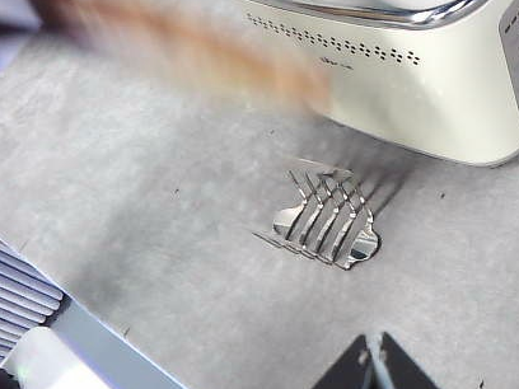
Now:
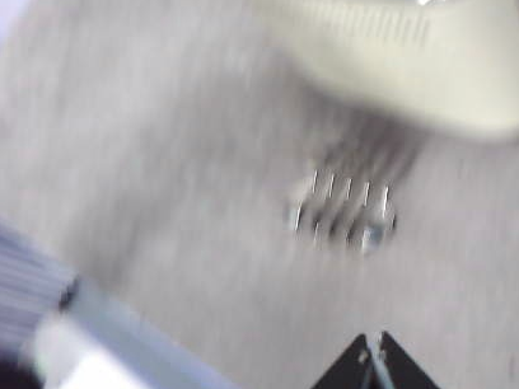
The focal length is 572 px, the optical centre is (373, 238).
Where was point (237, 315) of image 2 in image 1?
[220, 331]
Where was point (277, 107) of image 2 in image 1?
[272, 136]
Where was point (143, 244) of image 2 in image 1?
[132, 261]
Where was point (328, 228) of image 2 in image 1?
[314, 250]
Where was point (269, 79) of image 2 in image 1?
[266, 110]
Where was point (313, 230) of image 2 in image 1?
[300, 252]
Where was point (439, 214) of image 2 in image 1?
[420, 239]
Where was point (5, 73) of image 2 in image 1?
[11, 95]
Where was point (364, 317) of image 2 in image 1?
[344, 336]
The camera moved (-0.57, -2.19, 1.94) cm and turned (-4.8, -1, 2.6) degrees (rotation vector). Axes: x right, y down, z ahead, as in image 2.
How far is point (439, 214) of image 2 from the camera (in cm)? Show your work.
Match in image 1: (420, 239)
Lens distortion: small
Corrected for the turn = (420, 239) rotated by (4.8, 1, -2.6) degrees = (429, 189)
Disparity in y = 189 - 214 = -25 px
Pixels from centre = 189 - 238 = -49 px
Depth = (focal length * move down - pixels from centre * move ahead) / disparity = (572 * (-2.19) - (-49) * 1.94) / (-25) = (-1252.68 - (-95.06)) / (-25) = -1157.62 / (-25) = 46.3 cm
